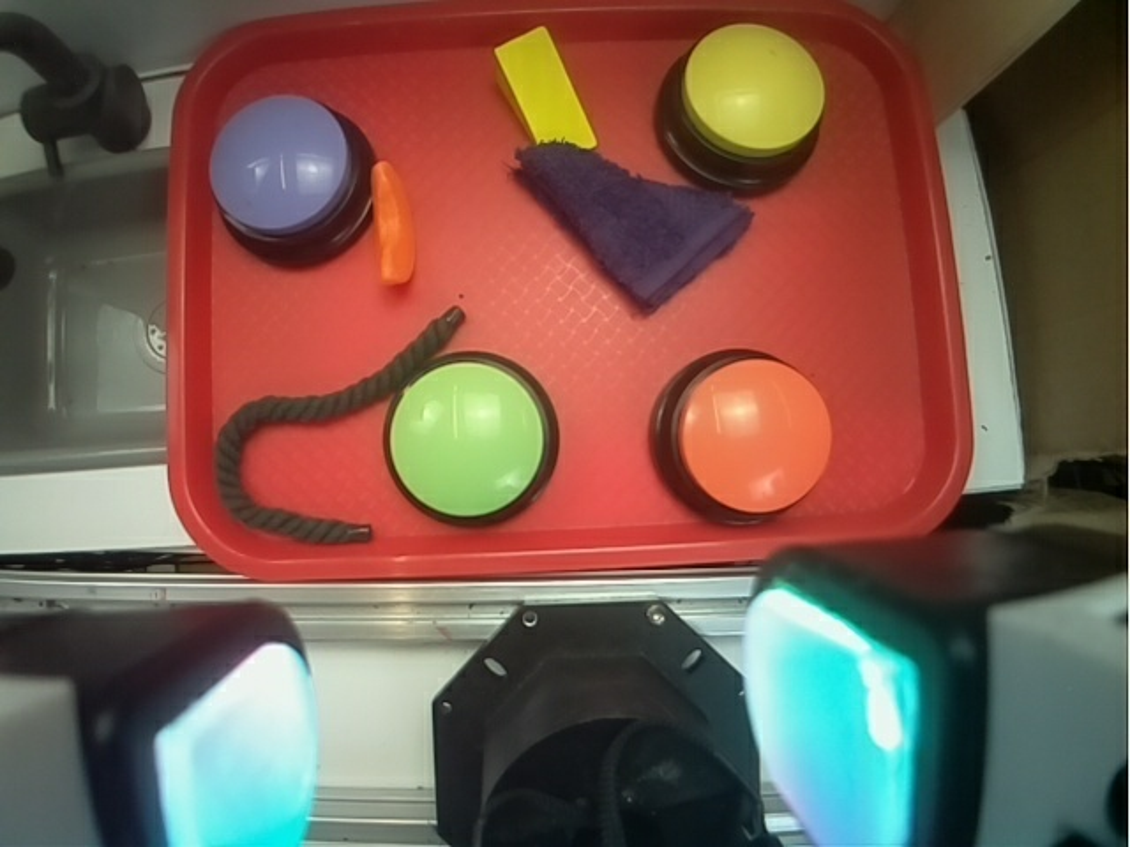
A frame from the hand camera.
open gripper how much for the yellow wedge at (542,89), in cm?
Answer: Around 3.4 cm across.
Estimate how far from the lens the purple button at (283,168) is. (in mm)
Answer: Depth: 279 mm.
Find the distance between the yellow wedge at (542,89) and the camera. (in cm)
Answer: Approximately 29.4 cm.
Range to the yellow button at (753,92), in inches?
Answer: I'd estimate 10.9 in.
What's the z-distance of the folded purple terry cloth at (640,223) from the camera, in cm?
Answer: Its depth is about 28.6 cm.
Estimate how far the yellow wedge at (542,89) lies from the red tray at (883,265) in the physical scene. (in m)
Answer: ~0.205 m
